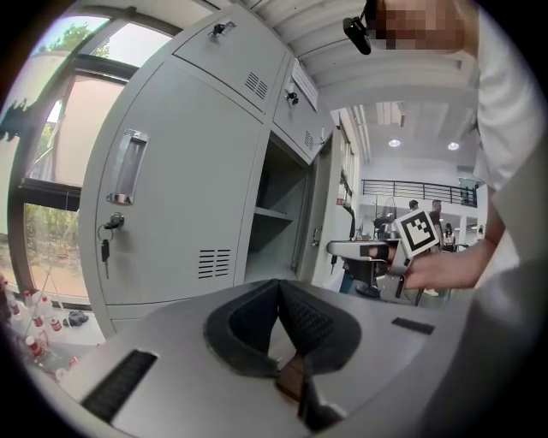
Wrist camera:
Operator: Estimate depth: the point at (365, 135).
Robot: about 3.776 m
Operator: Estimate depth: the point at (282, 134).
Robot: about 0.348 m
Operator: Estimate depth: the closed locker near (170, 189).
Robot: about 0.170 m
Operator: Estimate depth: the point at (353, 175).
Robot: about 4.942 m
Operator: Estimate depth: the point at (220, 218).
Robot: about 0.244 m
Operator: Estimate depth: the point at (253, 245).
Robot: about 0.669 m
